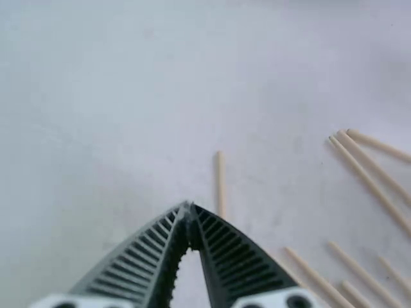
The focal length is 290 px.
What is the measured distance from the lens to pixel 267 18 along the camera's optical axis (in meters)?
0.26

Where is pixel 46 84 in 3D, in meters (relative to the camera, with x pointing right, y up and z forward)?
(-0.126, 0.055, 0.243)

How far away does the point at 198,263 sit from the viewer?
0.18m

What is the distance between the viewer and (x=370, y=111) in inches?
8.52

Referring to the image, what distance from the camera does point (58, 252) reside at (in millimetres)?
185

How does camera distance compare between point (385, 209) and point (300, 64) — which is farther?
point (300, 64)

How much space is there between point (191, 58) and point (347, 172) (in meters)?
0.15

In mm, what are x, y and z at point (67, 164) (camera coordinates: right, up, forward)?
(-94, -10, 210)

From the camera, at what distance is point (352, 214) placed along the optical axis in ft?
0.61

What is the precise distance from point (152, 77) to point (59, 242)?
14.0cm

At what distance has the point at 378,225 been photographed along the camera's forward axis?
0.18 metres

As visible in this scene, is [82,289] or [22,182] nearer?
[82,289]

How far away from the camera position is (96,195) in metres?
0.20

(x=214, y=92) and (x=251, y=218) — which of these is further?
(x=214, y=92)

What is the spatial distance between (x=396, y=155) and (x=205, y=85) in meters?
0.14

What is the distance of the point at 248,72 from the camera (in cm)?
23.8

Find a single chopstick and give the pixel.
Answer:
(220, 182)

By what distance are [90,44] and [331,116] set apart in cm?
21.0
